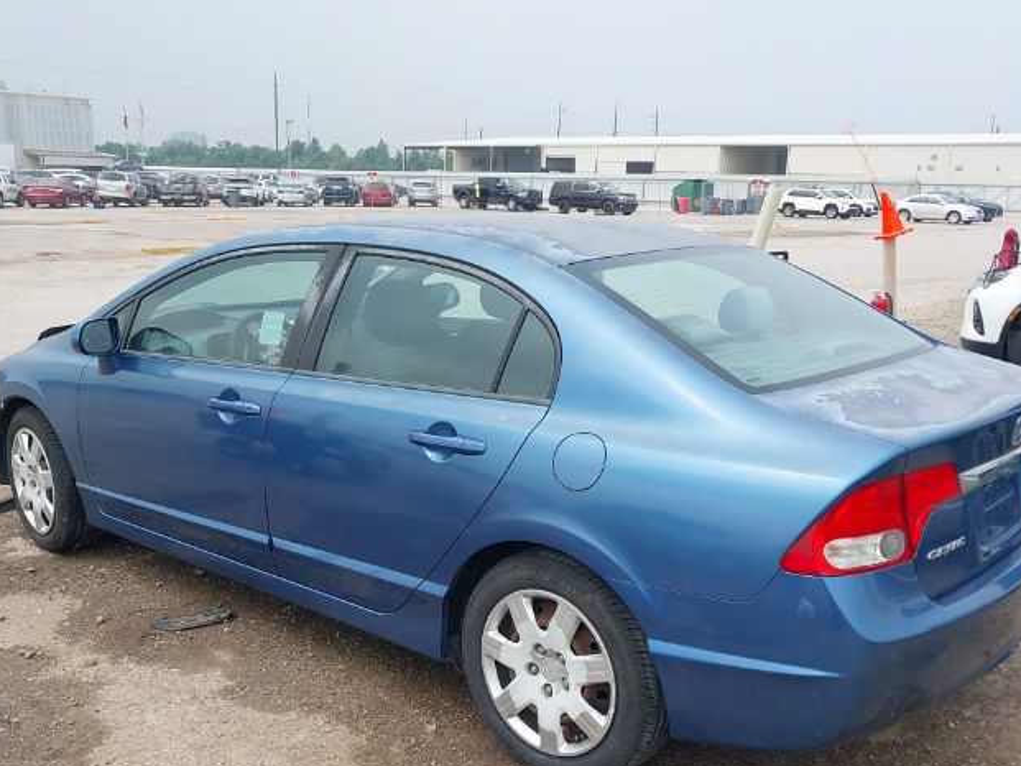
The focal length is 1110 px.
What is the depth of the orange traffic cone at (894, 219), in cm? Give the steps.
Opposite edges: (882, 190), (882, 241)
Physical span ≈ 33.3 cm
Span in the image = 241 − 190 = 51 px
Depth = focal length × physical span / span in the image = 1110 × 33.3 / 51 = 724.8 cm
